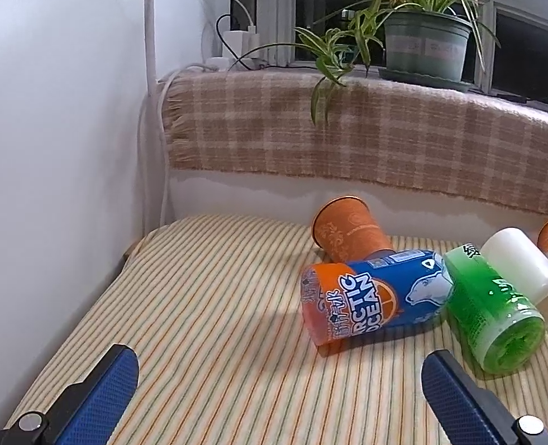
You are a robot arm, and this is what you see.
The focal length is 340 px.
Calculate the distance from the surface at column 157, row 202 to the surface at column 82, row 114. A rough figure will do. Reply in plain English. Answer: I get 20 centimeters.
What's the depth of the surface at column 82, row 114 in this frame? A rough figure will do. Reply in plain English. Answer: Depth: 32 centimeters.
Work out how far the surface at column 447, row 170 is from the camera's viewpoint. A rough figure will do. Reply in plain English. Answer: 39 centimeters or so.
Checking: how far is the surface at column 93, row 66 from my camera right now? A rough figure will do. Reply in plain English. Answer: The surface at column 93, row 66 sits about 32 centimeters away.
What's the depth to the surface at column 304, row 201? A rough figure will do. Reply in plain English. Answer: It's about 46 centimeters away.
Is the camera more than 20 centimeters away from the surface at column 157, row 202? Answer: Yes
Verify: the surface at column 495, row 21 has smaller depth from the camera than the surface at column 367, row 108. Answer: No
